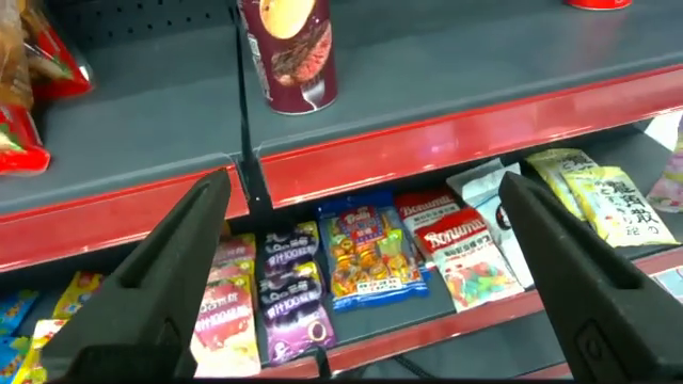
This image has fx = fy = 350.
Tell which is farther away: the surface at (36, 276) or the dark red can at (287, 47). -> That's the surface at (36, 276).
Give me the direct distance from the surface at (36, 273) to the dark red can at (287, 47). -> It comes to 798 mm.
What depth would a depth sensor at the camera report for the surface at (489, 323)? -> That's 618 mm.
How much distance lies between the surface at (458, 37) and the surface at (462, 110), point to point? -> Around 138 mm.
Estimate how far from the lens the surface at (462, 110) is. -> Close to 274 mm.
